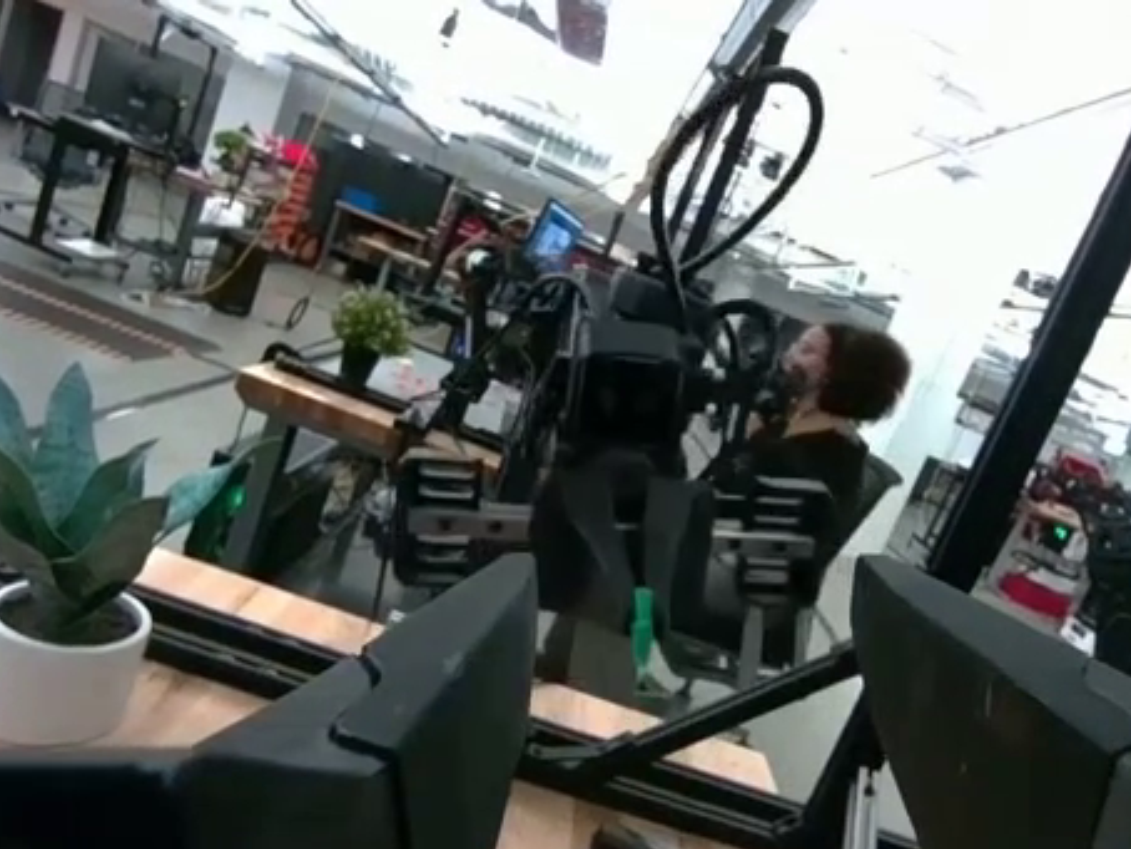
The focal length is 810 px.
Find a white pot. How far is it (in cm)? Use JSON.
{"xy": [46, 693], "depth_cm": 52.9}
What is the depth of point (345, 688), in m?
0.07
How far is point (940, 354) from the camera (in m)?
4.81
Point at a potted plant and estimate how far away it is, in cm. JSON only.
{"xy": [73, 524], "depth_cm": 51.6}
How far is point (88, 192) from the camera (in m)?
5.04
